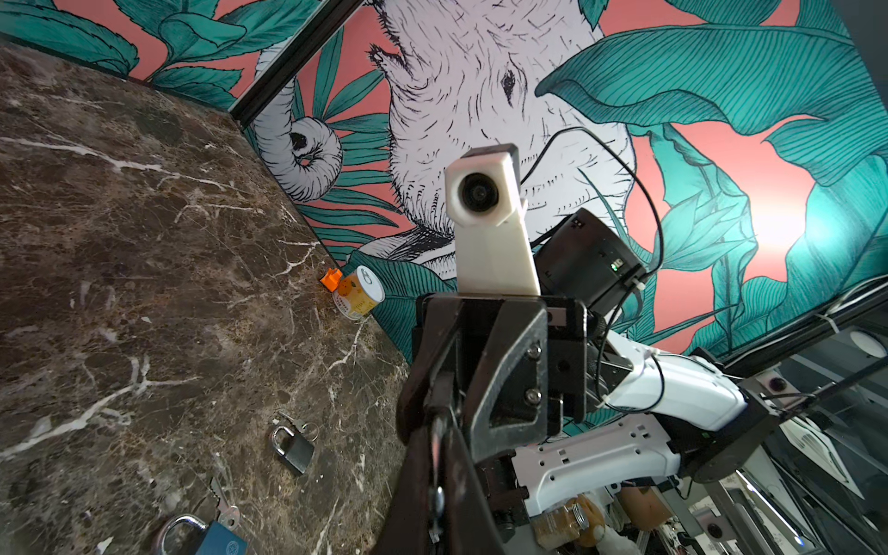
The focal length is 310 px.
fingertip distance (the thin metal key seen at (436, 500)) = 1 inch.
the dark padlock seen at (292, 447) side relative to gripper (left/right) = Left.
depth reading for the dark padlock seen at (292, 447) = 13 inches.
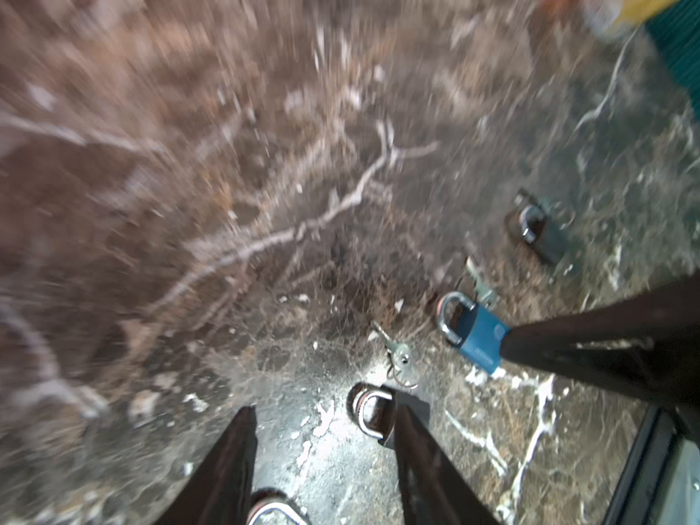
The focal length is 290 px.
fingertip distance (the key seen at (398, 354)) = 5 inches.
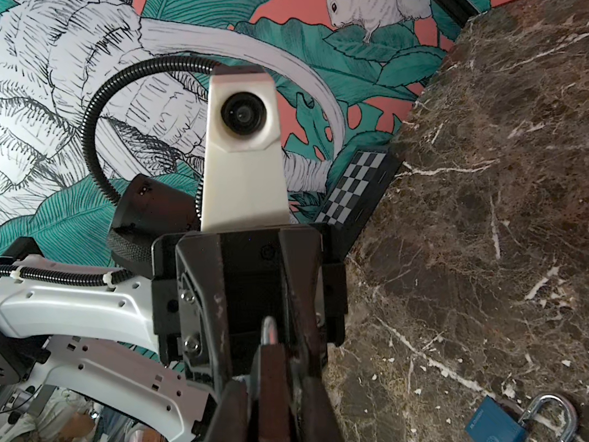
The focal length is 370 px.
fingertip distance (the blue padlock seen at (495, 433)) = 12 inches.
